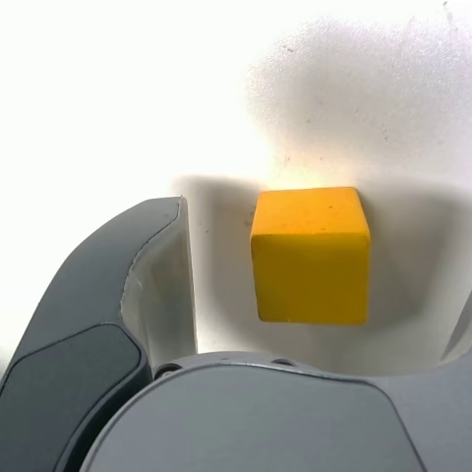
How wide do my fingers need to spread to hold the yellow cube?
3.9 cm
